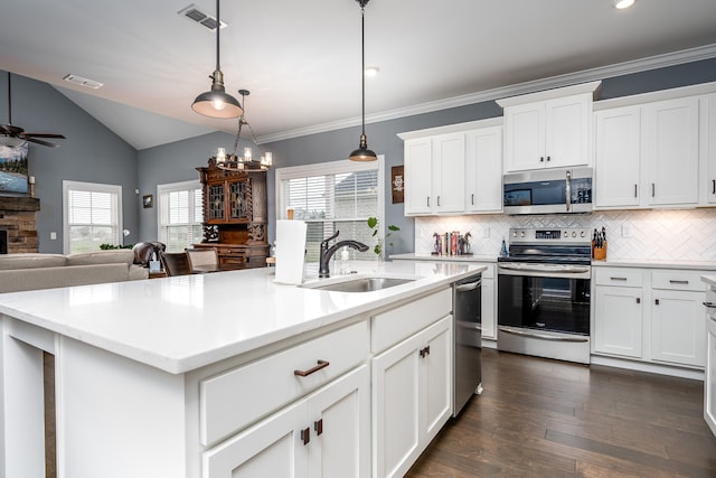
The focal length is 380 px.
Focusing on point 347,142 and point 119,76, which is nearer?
point 119,76

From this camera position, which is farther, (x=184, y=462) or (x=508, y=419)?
(x=508, y=419)

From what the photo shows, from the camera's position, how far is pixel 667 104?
3.17m

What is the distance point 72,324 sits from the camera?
1.01 metres

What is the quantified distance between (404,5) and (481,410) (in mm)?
2824

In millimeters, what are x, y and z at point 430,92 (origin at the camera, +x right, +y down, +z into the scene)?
(813, -1651, 4250)

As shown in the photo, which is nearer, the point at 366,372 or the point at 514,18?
the point at 366,372

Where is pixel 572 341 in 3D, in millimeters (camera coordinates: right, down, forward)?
(1918, 921, 3377)

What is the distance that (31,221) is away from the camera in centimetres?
690

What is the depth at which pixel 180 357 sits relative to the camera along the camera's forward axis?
0.75 metres

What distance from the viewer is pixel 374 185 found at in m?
5.14

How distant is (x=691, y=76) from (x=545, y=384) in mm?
3001

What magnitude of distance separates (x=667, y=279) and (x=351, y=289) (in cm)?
264

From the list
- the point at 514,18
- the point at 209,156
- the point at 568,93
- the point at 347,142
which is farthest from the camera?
the point at 209,156

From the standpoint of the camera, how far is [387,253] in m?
5.02

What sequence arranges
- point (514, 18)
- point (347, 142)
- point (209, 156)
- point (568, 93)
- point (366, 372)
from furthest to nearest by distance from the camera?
point (209, 156)
point (347, 142)
point (568, 93)
point (514, 18)
point (366, 372)

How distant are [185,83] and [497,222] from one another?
3.69m

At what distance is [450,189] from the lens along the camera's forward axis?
4.21 meters

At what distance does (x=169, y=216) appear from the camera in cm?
789

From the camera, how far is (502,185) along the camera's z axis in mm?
3838

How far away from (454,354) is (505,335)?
172cm

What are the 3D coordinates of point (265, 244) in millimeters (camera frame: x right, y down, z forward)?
(-1458, 88, 5957)

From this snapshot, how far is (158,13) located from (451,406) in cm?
334
